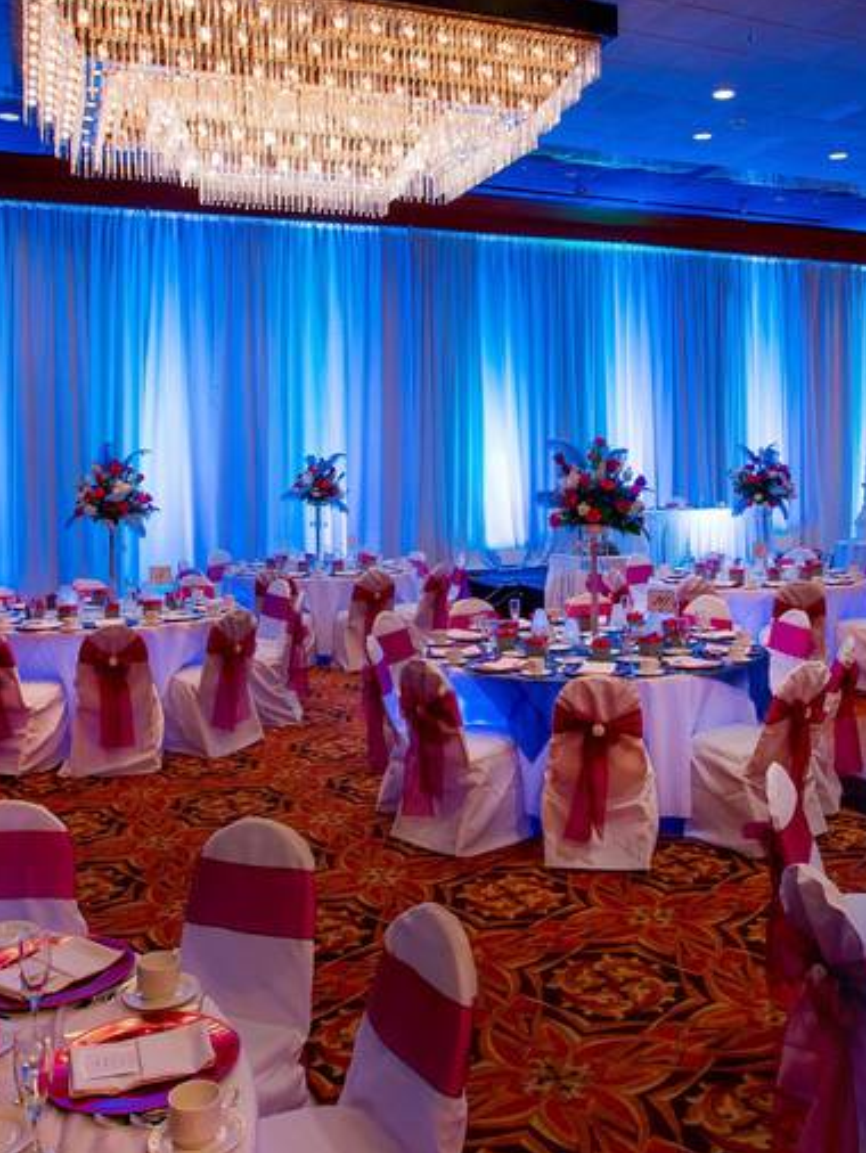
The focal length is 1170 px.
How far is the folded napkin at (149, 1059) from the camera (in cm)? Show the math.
Endpoints: (67, 1075), (213, 1047)
True size ≈ 21.9 cm
Apparent size = √((213 - 67)² + (1075 - 1047)²) = 149 px
Distance = focal length · true size / apparent size = 1170 · 21.9 / 149 = 172.0 cm
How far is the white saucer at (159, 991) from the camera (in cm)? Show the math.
Endpoints: (123, 990), (198, 990)
True size ≈ 12.5 cm
Apparent size = 198 - 123 = 75 px
Distance = focal length · true size / apparent size = 1170 · 12.5 / 75 = 195.0 cm
